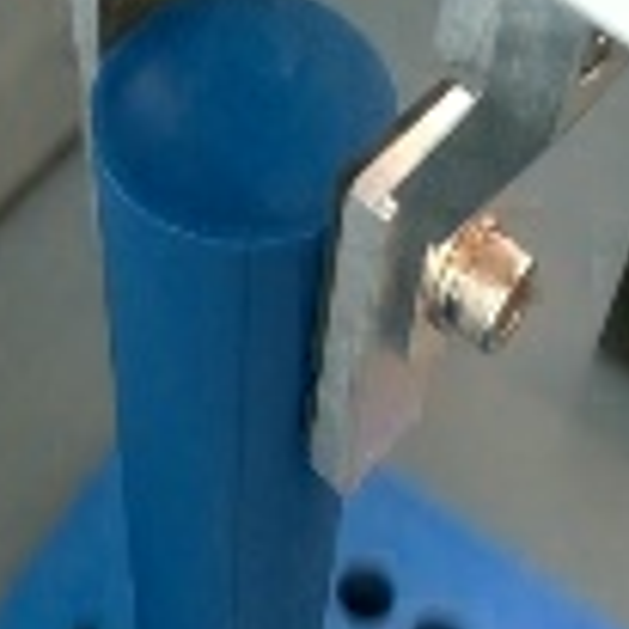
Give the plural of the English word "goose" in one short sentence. The plural of "goose" is "geese".
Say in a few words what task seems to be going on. Gripping or positioning a blue cylinder
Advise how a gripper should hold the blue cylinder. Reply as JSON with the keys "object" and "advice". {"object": "blue cylinder", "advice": "grip it evenly from opposite sides and keep it vertical"}
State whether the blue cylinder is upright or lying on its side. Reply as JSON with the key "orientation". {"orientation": "upright"}
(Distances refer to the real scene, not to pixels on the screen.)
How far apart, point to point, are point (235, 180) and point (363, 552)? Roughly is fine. About 20 cm, straight-line.
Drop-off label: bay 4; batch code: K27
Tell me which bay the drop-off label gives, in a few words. Bay 4
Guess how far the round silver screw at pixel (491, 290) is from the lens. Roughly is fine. Around 12 cm.
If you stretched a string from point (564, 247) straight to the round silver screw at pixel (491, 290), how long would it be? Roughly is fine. It comes to 37 cm.
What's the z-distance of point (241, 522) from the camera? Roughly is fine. Approximately 15 cm.
